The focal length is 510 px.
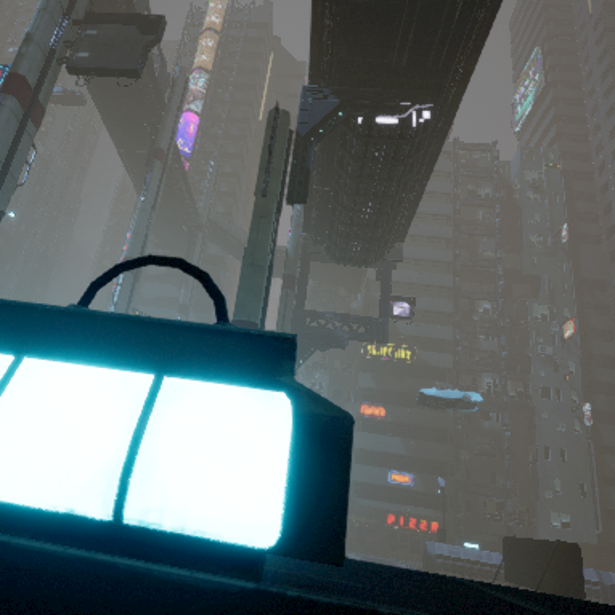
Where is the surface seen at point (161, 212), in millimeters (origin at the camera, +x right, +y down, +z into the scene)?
(-15437, -9998, 52298)

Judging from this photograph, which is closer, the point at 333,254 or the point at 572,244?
the point at 333,254

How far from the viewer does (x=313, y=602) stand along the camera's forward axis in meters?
0.82

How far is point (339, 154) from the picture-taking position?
72.1 feet

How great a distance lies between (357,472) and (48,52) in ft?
140

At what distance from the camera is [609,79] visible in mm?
67470

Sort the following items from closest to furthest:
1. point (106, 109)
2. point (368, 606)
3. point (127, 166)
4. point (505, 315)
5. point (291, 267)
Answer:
point (368, 606)
point (291, 267)
point (106, 109)
point (127, 166)
point (505, 315)

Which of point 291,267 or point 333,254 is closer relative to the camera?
point 333,254

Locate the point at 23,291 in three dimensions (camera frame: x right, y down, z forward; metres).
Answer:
(-39.43, -2.21, 66.88)

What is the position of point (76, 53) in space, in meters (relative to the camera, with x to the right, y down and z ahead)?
(-9.90, -10.89, 20.62)

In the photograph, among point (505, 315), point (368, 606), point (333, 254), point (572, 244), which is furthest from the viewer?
point (572, 244)

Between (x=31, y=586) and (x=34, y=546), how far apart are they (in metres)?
0.06

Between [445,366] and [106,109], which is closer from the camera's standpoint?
[106,109]

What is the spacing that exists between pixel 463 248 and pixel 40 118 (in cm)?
5155

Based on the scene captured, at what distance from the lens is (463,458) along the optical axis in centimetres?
5370

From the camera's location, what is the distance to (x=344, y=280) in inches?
2210

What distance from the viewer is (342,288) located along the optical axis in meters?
60.3

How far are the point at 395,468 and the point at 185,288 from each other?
26350mm

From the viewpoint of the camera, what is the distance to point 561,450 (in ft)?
179

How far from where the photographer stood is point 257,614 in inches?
31.7

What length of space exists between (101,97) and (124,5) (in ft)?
28.0

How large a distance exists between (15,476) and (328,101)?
64.4ft

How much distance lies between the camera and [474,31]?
1734 centimetres
